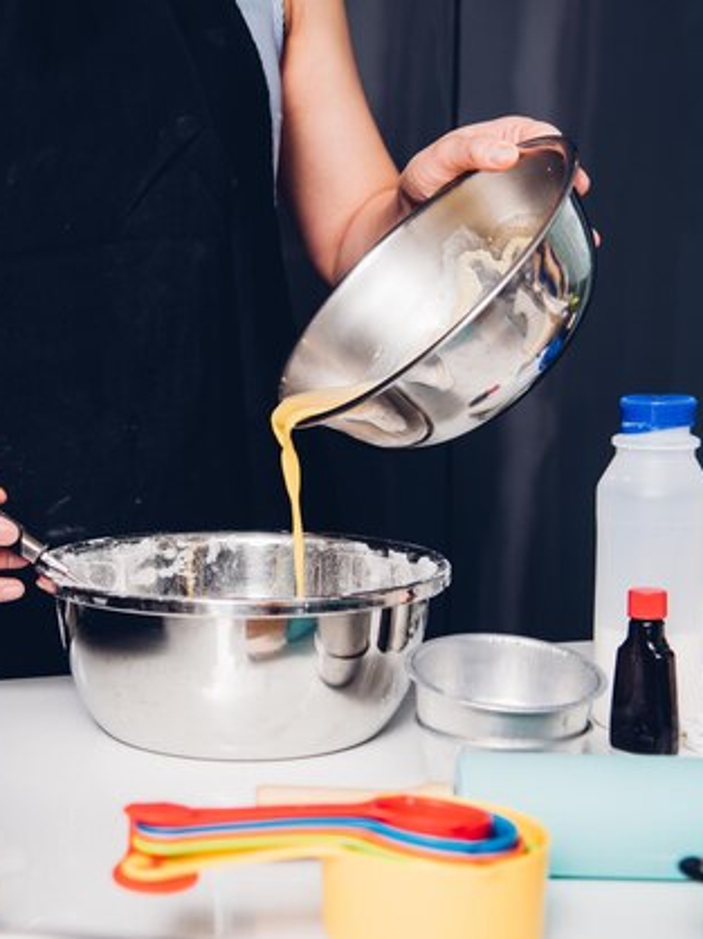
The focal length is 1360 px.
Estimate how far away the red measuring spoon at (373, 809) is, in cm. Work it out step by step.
Edge pixels: (127, 807), (491, 818)
True size across the view: about 19.1 cm
Size in the image = sqrt((491 - 127)^2 + (818 - 807)^2) = 364 px
Depth = focal length * true size / size in the image = 1360 * 19.1 / 364 = 71.4 cm
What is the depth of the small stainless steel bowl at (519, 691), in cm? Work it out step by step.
Edge pixels: (409, 675), (605, 688)
True size across the view: about 14.3 cm
Size in the image = sqrt((605 - 409)^2 + (688 - 675)^2) = 196 px
Depth = focal length * true size / size in the image = 1360 * 14.3 / 196 = 99.2 cm
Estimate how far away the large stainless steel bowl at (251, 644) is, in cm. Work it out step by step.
Edge pixels: (51, 585), (448, 585)
True size across the view: about 27.8 cm
Size in the image = 448 - 51 = 397 px
Depth = focal length * true size / size in the image = 1360 * 27.8 / 397 = 95.2 cm
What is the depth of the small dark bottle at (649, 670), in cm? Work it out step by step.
Edge pixels: (644, 587), (643, 754)
True size across the view: about 11.5 cm
Size in the image = sqrt((644 - 643)^2 + (754 - 587)^2) = 167 px
Depth = focal length * true size / size in the image = 1360 * 11.5 / 167 = 93.7 cm
